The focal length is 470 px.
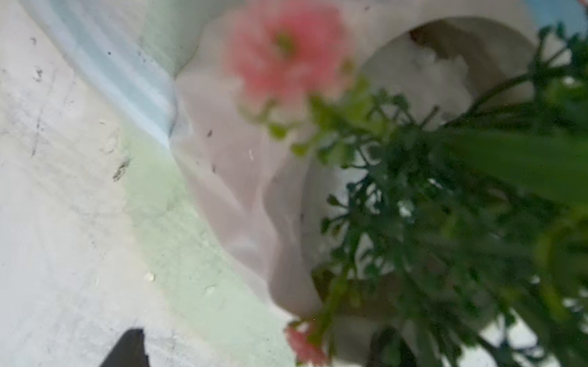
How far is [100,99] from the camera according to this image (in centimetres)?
13.9

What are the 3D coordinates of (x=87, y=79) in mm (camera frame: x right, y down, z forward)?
(-63, -30, 136)

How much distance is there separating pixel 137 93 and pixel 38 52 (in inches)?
1.21

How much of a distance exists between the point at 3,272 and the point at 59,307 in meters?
0.020

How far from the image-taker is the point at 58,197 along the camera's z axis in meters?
0.143

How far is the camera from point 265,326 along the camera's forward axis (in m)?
0.190

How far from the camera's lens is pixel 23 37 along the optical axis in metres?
0.125

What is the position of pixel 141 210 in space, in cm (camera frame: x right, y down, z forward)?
(-5.1, 0.7, 15.5)

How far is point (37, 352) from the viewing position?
0.154 metres

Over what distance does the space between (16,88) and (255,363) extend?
0.418 feet

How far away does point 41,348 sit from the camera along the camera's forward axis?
0.154 meters

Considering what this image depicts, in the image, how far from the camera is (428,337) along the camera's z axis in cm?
8.3

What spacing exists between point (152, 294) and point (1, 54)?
0.287 ft

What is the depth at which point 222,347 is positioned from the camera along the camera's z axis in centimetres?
18.4

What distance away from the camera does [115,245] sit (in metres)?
0.155

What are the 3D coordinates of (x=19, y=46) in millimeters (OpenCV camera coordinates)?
(-80, -37, 126)
